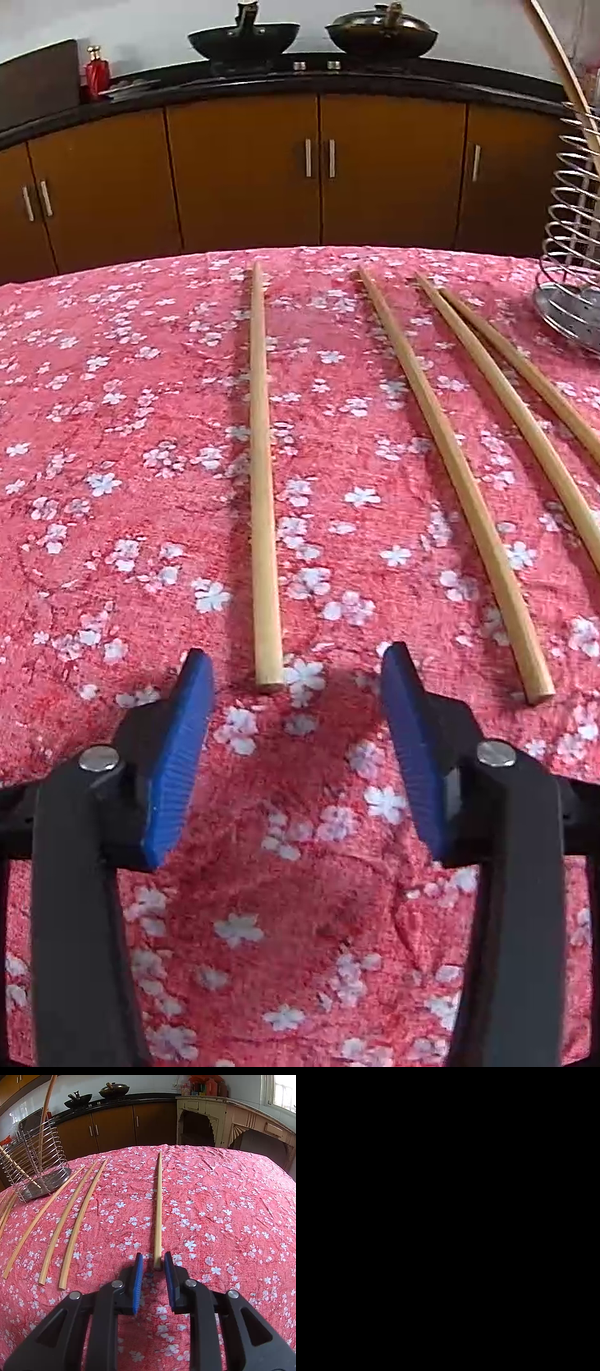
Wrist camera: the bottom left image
The spot at pixel x=155, y=1181 and the spot at pixel x=157, y=1116 differ in depth, and the closer of them is the spot at pixel x=155, y=1181.
The segment joining the spot at pixel x=155, y=1181 and the spot at pixel x=106, y=1200 has a length of 3 inches.
Along the camera's viewing axis, the spot at pixel x=152, y=1301 is 4 inches out.
